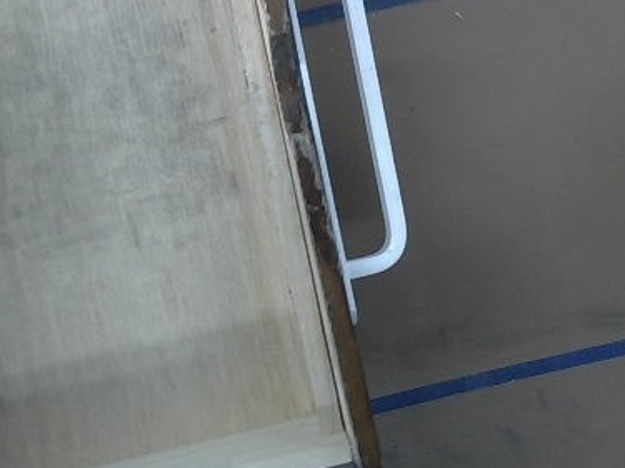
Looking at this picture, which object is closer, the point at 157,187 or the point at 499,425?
the point at 157,187

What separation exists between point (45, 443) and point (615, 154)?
355 millimetres

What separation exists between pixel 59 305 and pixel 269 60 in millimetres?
156

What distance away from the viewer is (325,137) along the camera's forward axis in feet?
1.545

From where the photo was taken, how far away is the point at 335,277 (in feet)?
1.019

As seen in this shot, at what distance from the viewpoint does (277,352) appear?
1.210 feet

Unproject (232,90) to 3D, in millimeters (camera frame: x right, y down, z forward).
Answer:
(-37, -67, 365)

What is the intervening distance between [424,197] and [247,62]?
0.577ft

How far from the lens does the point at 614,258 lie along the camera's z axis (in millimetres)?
465

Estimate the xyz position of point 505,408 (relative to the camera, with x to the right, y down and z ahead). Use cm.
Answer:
(12.1, 11.0, 47.6)

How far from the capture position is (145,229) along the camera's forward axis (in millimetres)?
368

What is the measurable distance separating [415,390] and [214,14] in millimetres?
256

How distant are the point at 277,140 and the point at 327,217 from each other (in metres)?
0.040

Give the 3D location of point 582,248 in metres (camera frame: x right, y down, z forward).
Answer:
(0.167, 0.009, 0.466)

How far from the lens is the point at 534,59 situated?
0.461 metres

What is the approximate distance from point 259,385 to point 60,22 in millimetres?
192

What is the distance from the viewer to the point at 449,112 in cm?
46.6

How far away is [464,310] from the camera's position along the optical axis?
0.473 m

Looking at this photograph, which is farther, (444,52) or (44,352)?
(444,52)

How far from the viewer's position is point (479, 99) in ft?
1.523

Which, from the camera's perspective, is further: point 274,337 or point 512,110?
point 512,110
